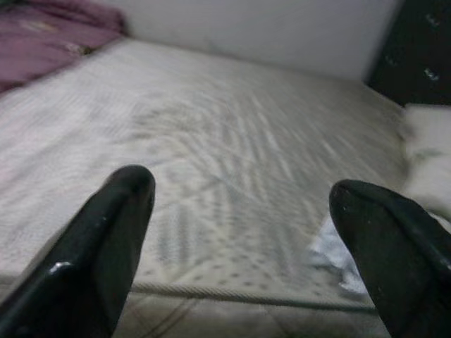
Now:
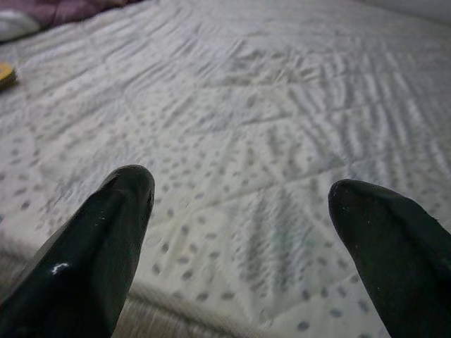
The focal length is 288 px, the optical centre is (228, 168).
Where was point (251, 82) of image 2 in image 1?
[152, 135]
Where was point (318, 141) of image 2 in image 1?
[203, 170]
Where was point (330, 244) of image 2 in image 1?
[213, 231]
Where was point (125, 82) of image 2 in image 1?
[47, 149]
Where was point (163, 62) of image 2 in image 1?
[76, 129]
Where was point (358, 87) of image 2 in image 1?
[232, 127]
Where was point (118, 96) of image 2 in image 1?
[44, 161]
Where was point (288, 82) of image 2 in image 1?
[180, 131]
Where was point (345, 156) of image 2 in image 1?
[222, 176]
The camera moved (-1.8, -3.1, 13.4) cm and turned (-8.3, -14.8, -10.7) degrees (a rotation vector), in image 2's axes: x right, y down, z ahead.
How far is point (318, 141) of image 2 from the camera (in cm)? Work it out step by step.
Same point in image 1: (203, 170)
Lens distortion: small
Corrected for the turn = (203, 170) rotated by (8.3, 14.8, 10.7) degrees = (282, 130)
Disparity in x = 282 - 318 = -36 px
Pixels from centre = 282 - 228 = 54 px
Depth = (focal length · move right - pixels from centre · move ahead) / disparity = (288 · (-1.8) - 54 · 13.4) / (-36) = (-518.4 - 723.6) / (-36) = -1242 / (-36) = 34.5 cm
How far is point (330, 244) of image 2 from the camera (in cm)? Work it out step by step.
Same point in image 1: (213, 231)
Lens distortion: small
Corrected for the turn = (213, 231) rotated by (8.3, 14.8, 10.7) degrees = (280, 192)
Disparity in y = 192 - 244 = -52 px
Pixels from centre = 192 - 168 = 24 px
Depth = (focal length · move down - pixels from centre · move ahead) / disparity = (288 · (-3.1) - 24 · 13.4) / (-52) = (-892.8 - 321.6) / (-52) = -1214.4 / (-52) = 23.4 cm
